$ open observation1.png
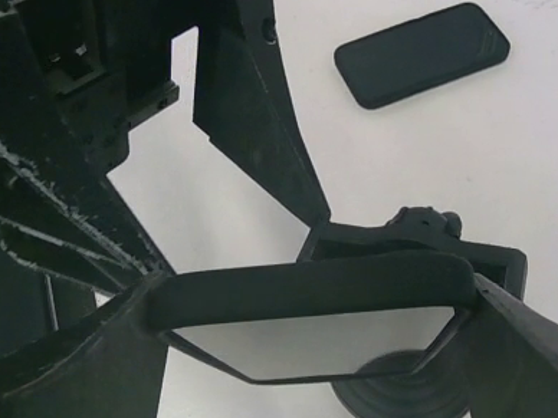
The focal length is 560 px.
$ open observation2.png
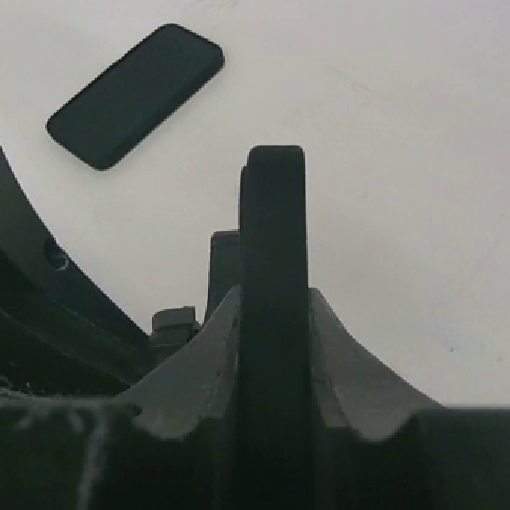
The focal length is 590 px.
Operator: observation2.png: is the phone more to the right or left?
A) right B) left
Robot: B)
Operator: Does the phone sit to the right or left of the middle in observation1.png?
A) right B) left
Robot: A)
